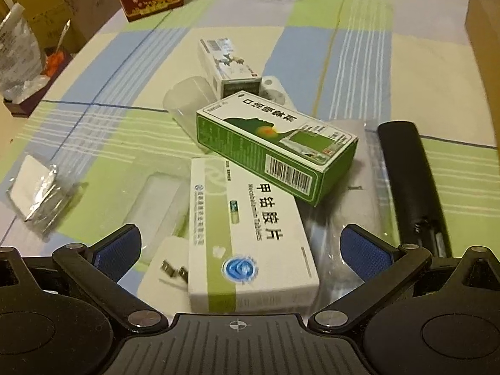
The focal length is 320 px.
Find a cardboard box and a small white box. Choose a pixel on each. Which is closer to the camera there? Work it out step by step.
Cardboard box: at (286, 146), depth ≈ 20.8 cm
Small white box: at (251, 260), depth ≈ 16.9 cm
Comparison: 16.9 < 20.8
Closer: small white box
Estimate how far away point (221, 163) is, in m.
0.241
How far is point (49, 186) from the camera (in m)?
0.268
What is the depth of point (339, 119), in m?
0.289
